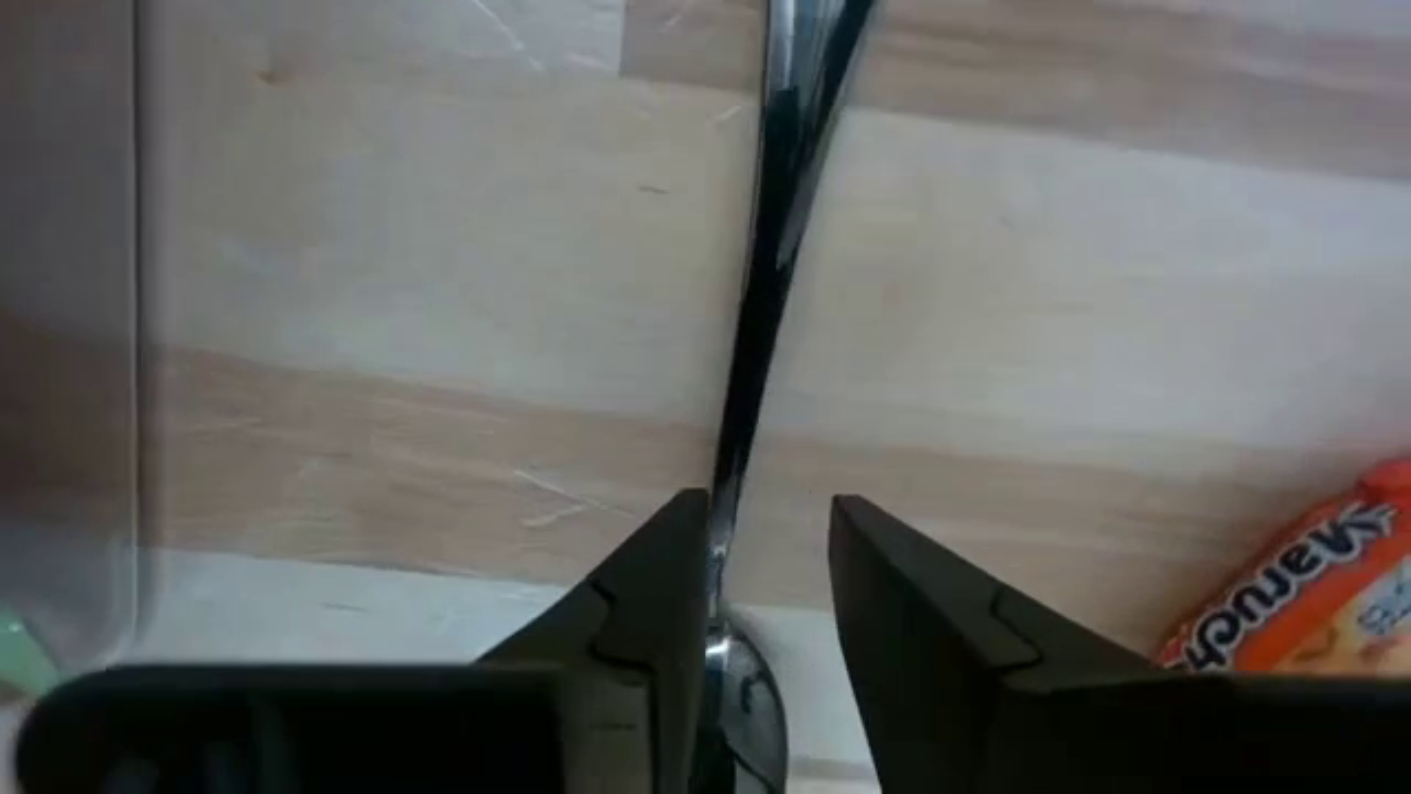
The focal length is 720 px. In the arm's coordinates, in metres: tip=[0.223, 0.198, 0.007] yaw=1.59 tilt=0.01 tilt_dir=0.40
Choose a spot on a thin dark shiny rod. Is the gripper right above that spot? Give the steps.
Thin dark shiny rod: pixel (759, 309)
Where the gripper would land: (765, 462)
Gap right in the picture ≈ -0.002 m
Gap up in the picture ≈ 0.028 m
Picture right, in the arm's axes = (cos(yaw), sin(yaw)) = (cos(1.59), sin(1.59)) = (-0.019, 1.000)
Picture up, in the arm's axes = (-sin(yaw), cos(yaw)) = (-1.000, -0.019)
Move = gap right × picture right + gap up × picture up = -0.002 × (-0.019, 1.000) + 0.028 × (-1.000, -0.019) = (-0.028, -0.003) m
Goal = tip + move = (0.223, 0.198) + (-0.028, -0.003) = (0.195, 0.195) m
Distance to move = √((-0.028)² + (-0.003)²) = 0.028 m
Lined up (within 0.02 m)? 0.028 ≥ 0.02, so no
